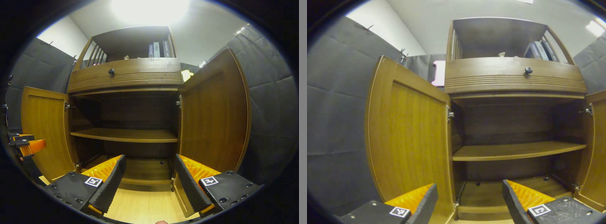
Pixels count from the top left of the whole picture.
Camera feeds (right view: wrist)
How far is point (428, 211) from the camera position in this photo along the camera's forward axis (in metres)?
0.081

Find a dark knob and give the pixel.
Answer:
(528, 70)

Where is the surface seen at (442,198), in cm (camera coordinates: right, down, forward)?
(-5.0, 28.1, 27.7)

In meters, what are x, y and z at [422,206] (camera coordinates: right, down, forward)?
(-0.034, 0.095, 0.078)

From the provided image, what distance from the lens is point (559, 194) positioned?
28.2 centimetres

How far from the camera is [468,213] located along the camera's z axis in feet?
1.038

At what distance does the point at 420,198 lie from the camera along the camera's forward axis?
91 millimetres

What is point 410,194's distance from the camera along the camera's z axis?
0.311 ft

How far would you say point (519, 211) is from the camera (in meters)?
0.056

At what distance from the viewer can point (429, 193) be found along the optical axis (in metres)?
0.102

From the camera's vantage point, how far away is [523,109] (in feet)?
2.032
